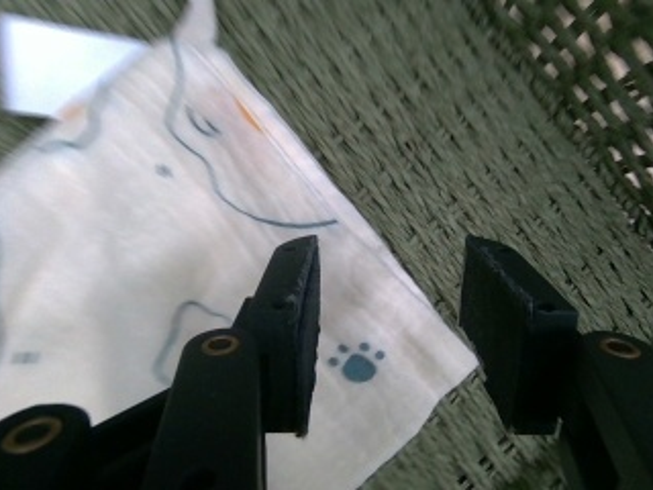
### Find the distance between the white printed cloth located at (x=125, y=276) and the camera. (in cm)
Estimated at 14.6 cm.

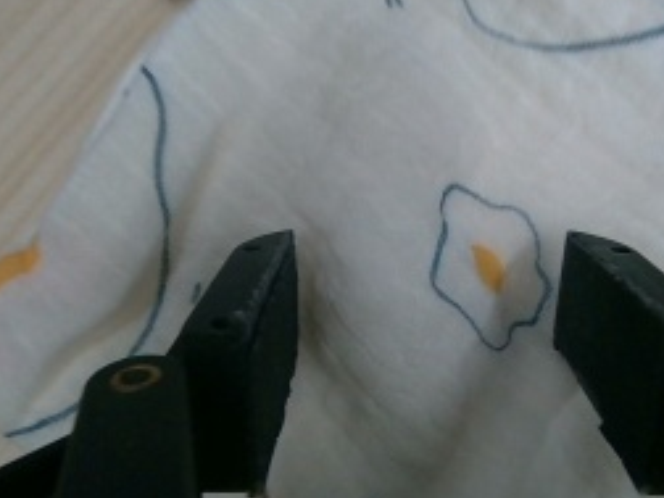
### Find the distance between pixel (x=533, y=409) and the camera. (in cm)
Estimated at 10.4 cm.

